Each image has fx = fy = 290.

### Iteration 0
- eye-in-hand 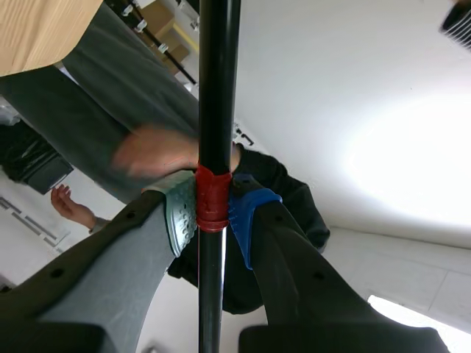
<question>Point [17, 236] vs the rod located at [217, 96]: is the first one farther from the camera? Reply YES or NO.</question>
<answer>YES</answer>
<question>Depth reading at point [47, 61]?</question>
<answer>36.5 cm</answer>
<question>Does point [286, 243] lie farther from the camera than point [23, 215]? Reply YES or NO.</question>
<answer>NO</answer>

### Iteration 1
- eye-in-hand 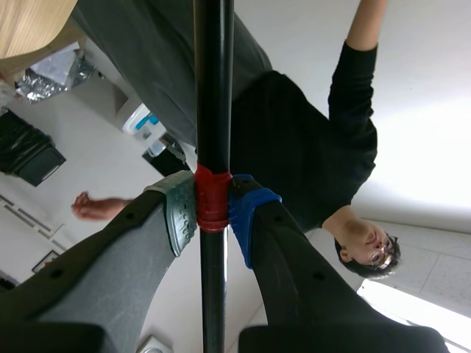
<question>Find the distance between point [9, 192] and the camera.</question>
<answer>215.0 cm</answer>
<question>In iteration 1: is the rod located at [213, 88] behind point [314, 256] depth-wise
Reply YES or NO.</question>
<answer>YES</answer>

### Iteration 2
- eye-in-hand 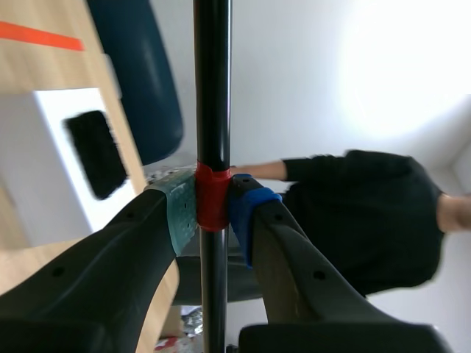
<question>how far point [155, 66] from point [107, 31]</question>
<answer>11.5 cm</answer>
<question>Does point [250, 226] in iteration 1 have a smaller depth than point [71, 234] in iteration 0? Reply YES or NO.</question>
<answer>YES</answer>

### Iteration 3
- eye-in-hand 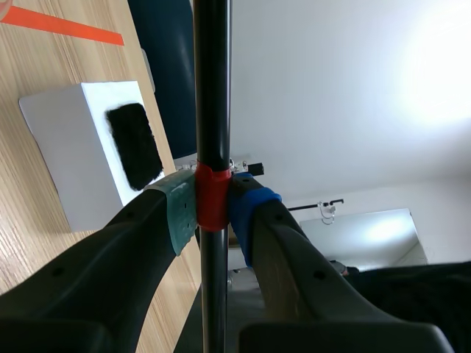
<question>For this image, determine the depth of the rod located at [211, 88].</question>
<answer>10.1 cm</answer>
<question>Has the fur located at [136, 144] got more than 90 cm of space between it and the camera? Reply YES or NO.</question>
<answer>NO</answer>
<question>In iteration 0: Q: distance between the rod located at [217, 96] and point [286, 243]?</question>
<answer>5.7 cm</answer>
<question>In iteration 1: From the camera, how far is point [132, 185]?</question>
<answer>241.9 cm</answer>
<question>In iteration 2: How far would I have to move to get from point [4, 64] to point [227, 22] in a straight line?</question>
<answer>35.8 cm</answer>
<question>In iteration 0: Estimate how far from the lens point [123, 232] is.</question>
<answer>7.7 cm</answer>
